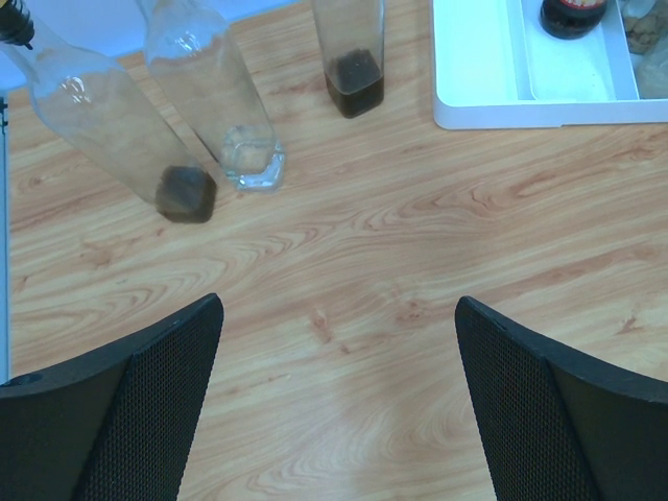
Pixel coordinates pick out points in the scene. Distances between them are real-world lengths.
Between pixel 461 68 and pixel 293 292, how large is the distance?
0.321m

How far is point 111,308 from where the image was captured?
0.426 meters

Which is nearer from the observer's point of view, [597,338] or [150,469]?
[150,469]

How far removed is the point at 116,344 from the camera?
9.9cm

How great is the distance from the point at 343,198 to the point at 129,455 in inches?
14.50

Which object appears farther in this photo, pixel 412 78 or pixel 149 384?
pixel 412 78

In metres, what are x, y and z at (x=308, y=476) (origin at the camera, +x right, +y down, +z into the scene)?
(-0.029, 0.196, 0.357)

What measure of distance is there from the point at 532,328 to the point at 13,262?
55.8 centimetres

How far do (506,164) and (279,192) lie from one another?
0.804 feet

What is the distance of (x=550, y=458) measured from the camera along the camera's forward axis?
8.3cm

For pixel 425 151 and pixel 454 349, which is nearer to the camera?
pixel 454 349

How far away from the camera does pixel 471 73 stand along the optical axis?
0.465 meters

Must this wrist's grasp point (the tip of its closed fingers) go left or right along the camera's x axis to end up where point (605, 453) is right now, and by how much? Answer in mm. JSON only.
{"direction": "right", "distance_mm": 45}

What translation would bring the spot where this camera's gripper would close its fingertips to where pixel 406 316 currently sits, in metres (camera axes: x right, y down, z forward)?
(0.064, 0.040, 0.242)

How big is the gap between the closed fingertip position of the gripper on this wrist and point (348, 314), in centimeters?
25.2

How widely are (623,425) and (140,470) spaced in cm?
9.6

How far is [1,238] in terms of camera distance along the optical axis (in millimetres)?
468

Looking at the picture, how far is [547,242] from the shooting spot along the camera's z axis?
0.399m

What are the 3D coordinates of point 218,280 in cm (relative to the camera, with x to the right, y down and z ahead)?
(-12.7, 2.8, 42.3)

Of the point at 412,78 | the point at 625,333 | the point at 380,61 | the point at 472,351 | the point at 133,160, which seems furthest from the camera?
the point at 412,78

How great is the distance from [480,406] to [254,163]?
33.4cm

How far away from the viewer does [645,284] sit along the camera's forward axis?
376mm

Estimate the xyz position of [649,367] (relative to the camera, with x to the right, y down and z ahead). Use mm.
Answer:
(272, 101, 355)

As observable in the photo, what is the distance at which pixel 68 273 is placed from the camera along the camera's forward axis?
44.3 cm

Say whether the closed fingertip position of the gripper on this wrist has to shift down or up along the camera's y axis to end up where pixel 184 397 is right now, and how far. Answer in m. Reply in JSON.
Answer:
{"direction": "down", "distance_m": 0.020}

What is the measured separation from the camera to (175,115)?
496mm

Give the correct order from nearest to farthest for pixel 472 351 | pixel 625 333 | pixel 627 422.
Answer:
1. pixel 627 422
2. pixel 472 351
3. pixel 625 333
